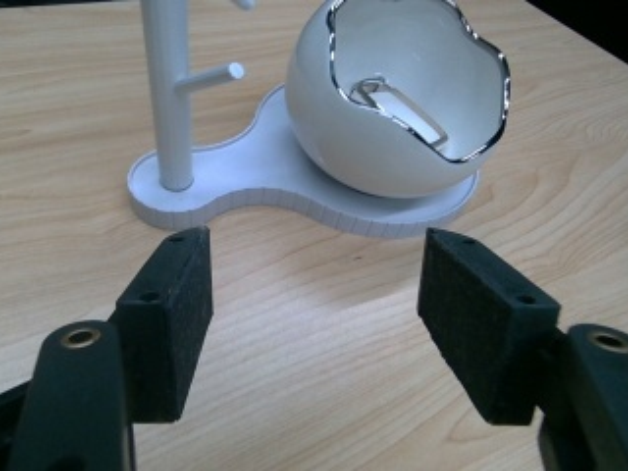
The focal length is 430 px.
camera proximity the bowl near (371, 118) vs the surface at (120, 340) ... the surface at (120, 340)
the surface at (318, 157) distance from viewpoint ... 0.25 m
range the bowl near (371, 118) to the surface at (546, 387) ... 0.16 m
